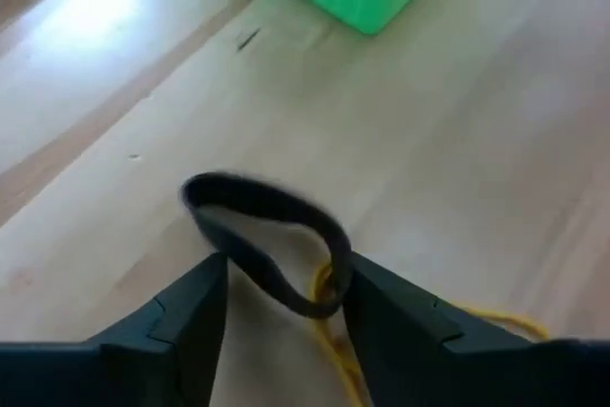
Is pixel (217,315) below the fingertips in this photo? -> yes
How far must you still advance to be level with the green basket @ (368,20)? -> ~4.8 centimeters
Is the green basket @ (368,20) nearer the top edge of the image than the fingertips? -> yes
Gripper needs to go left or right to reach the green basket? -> right
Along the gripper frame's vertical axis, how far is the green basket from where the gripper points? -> up: 7.3 centimeters
